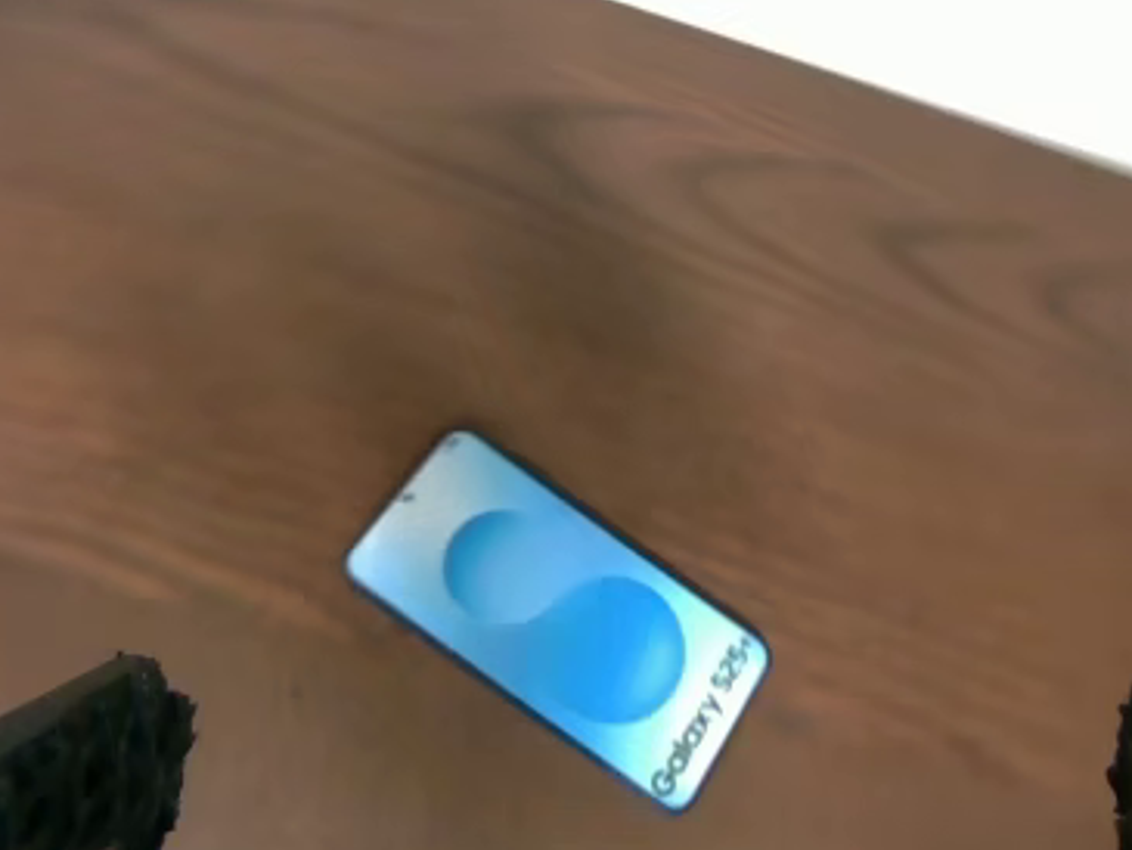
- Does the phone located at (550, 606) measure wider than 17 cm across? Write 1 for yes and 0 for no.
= 0
